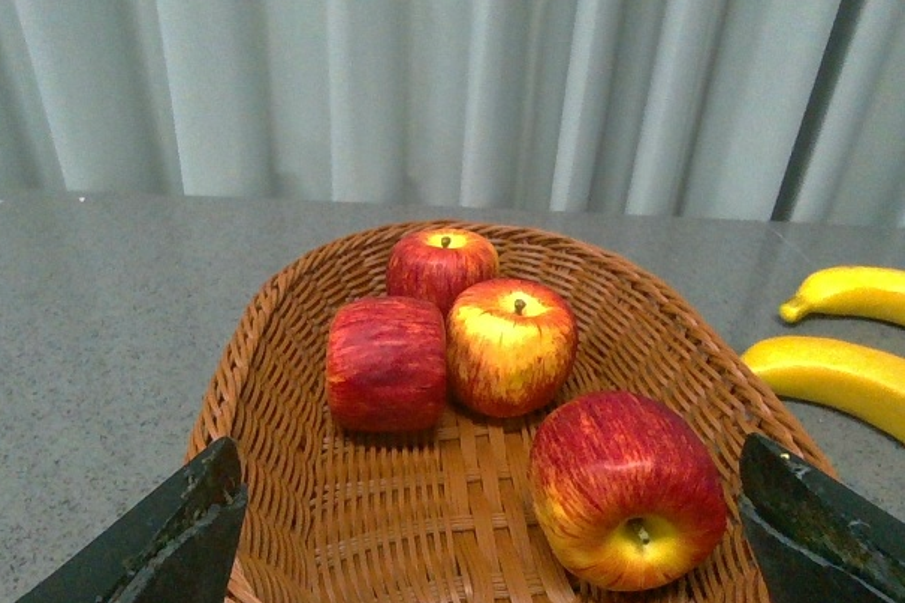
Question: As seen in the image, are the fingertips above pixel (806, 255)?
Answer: no

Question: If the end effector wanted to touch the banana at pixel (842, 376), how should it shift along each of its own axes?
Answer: right: 23.7 cm, down: 13.5 cm, forward: 20.7 cm

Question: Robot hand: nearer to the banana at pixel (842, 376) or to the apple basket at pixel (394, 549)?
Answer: apple basket

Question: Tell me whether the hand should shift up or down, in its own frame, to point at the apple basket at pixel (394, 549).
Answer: down

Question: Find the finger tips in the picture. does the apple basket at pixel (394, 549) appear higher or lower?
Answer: lower

